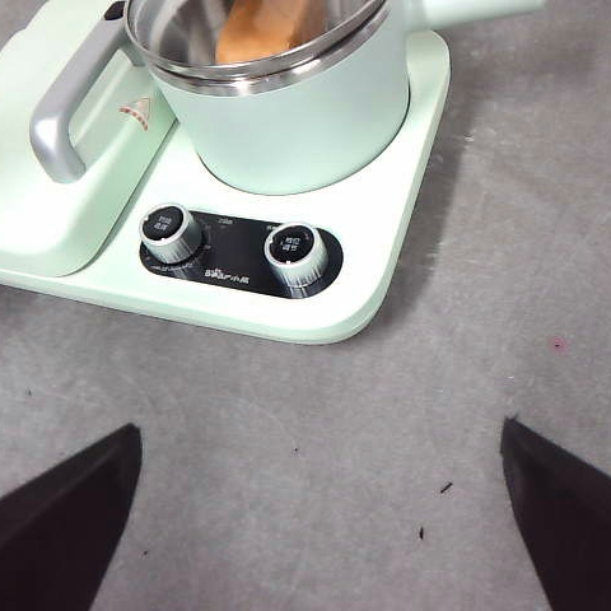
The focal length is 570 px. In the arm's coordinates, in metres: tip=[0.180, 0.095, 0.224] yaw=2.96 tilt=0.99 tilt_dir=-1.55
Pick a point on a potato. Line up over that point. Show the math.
Potato: at (262, 28)
Spot straight below the gripper: (434, 587)
Error right in the picture ≈ -0.053 m
Error up in the picture ≈ 0.265 m
Picture right, in the arm's axes = (cos(yaw), sin(yaw)) = (cos(2.96), sin(2.96)) = (-0.984, 0.181)
Picture up, in the arm's axes = (-sin(yaw), cos(yaw)) = (-0.181, -0.984)
Move = error right · picture right + error up · picture up = -0.053 · (-0.984, 0.181) + 0.265 · (-0.181, -0.984) = (0.004, -0.270) m
Target = tip + move = (0.180, 0.095) + (0.004, -0.270) = (0.184, -0.175) m
Distance to move = √(0.004² + (-0.270)²) = 0.270 m
Lined up to begin with (within 0.02 m)? 0.270 ≥ 0.02, so no
